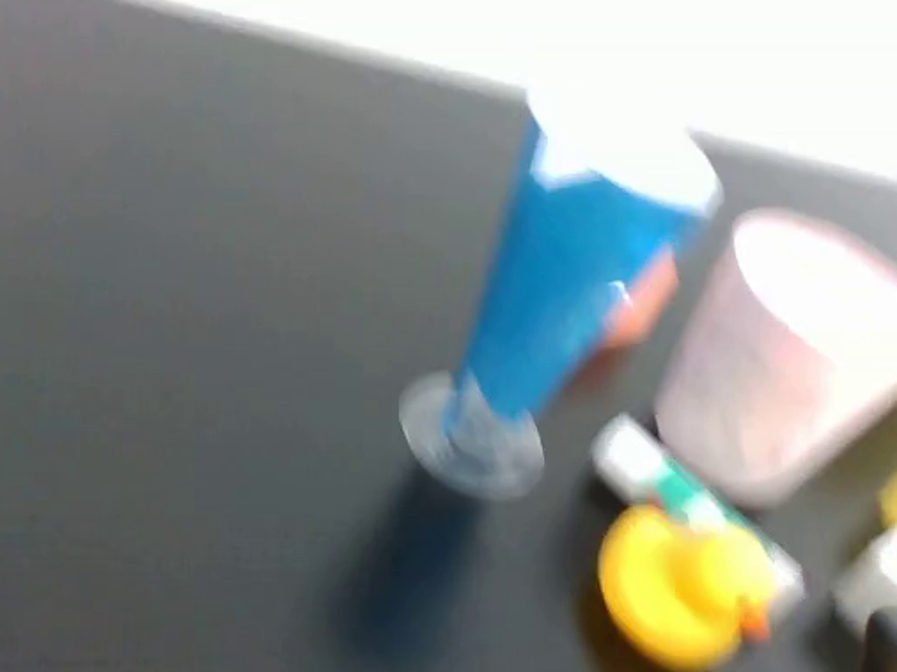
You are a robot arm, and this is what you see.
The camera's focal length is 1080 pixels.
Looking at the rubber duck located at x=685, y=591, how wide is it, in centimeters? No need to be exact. 5 centimeters or so.
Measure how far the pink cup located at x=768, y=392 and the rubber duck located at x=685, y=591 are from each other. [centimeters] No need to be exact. Looks like 8 centimeters.
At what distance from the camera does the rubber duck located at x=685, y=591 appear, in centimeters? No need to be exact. Roughly 32 centimeters.
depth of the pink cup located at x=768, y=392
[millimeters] Looks like 360 millimeters.
